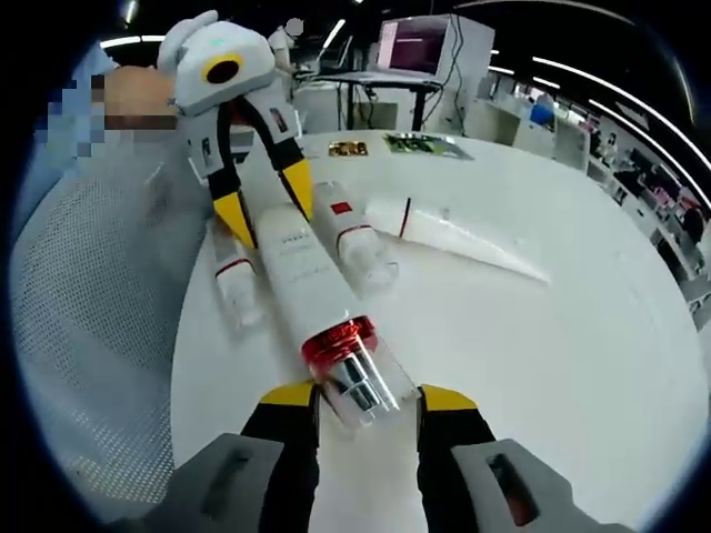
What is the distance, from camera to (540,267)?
0.631ft

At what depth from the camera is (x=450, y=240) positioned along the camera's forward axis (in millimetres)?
184

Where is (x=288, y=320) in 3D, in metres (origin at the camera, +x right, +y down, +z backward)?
(-0.043, 0.022, -0.116)

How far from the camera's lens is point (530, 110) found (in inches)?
68.38

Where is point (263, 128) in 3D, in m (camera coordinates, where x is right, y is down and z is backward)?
(-0.083, -0.118, -0.143)

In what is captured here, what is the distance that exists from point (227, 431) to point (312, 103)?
1.823 m

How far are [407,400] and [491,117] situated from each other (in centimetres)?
373.9

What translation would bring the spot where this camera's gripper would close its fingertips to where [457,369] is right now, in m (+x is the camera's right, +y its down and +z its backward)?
(0.043, 0.002, -0.005)

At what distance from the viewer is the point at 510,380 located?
127mm

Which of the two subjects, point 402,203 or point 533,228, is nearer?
point 402,203

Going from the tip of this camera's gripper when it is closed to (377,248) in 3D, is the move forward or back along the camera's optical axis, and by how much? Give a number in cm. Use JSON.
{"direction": "forward", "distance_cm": 3.2}

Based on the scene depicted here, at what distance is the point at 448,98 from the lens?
9.426 feet

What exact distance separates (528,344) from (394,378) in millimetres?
119

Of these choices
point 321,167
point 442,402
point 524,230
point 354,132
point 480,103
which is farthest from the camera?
point 480,103

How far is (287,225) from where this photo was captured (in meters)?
0.153

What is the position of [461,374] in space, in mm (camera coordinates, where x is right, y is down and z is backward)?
(57, 60, -130)

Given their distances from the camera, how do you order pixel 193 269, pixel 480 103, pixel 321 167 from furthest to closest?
pixel 480 103, pixel 321 167, pixel 193 269

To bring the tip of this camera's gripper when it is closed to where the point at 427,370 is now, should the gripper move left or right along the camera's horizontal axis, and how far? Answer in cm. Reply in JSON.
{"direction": "right", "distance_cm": 2.3}

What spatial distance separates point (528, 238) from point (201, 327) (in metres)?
0.330

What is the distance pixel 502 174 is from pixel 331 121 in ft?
5.124

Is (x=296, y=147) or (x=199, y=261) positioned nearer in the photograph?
(x=296, y=147)

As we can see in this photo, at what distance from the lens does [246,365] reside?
0.125 metres

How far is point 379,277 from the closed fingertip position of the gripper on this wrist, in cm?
6.2

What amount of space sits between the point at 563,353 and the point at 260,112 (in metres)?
0.312

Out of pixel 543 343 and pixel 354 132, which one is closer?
pixel 543 343

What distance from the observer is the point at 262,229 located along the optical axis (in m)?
0.155

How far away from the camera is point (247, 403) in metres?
0.110
